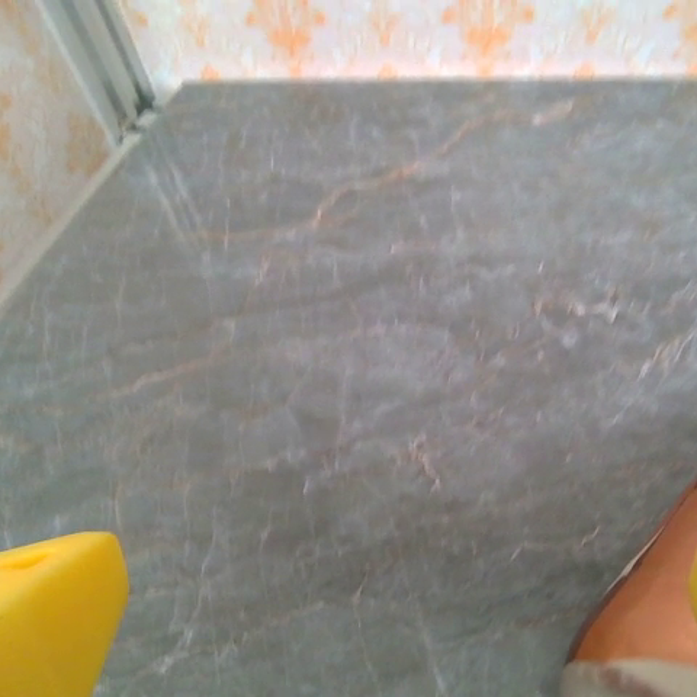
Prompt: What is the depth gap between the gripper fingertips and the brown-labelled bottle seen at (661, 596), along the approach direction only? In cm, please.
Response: 2.2 cm

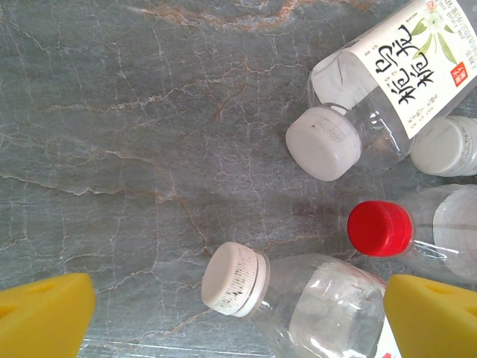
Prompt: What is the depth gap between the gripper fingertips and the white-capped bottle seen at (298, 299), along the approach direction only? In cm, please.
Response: 2.8 cm

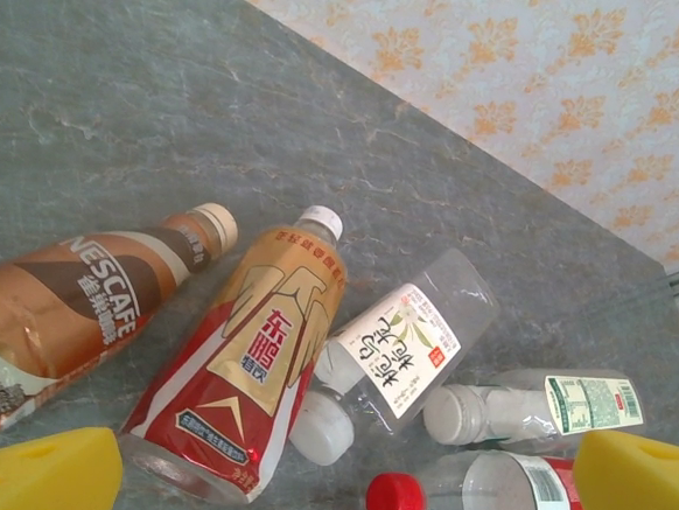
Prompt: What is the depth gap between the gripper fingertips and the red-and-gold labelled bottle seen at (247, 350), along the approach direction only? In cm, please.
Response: 10.9 cm

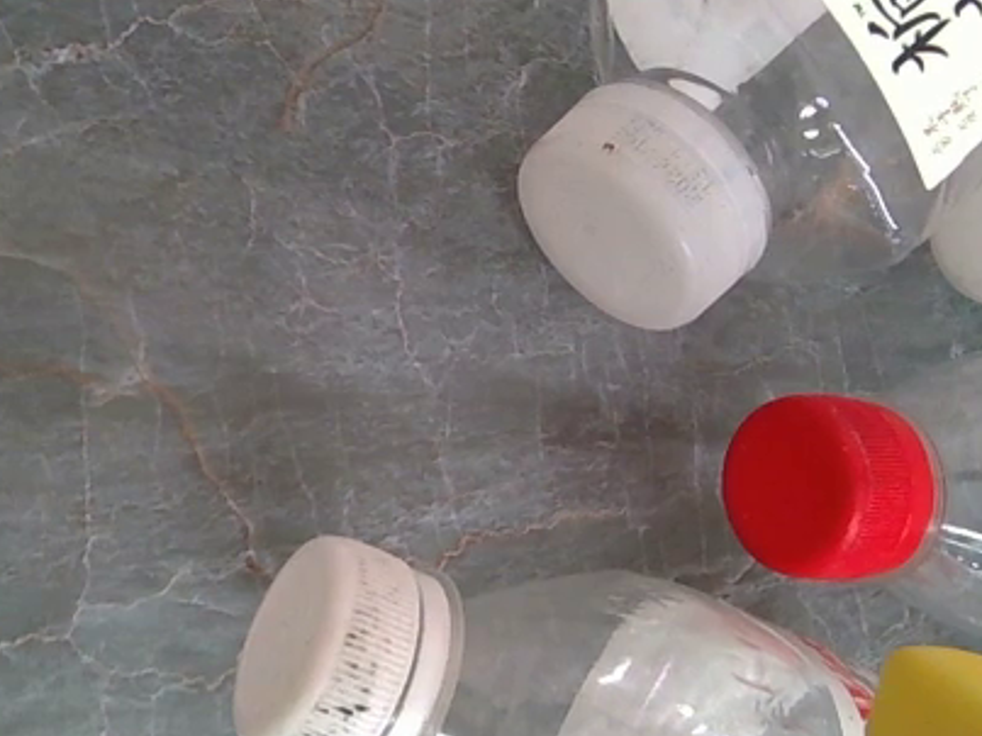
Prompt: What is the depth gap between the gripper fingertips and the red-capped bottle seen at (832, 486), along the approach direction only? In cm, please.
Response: 5.9 cm

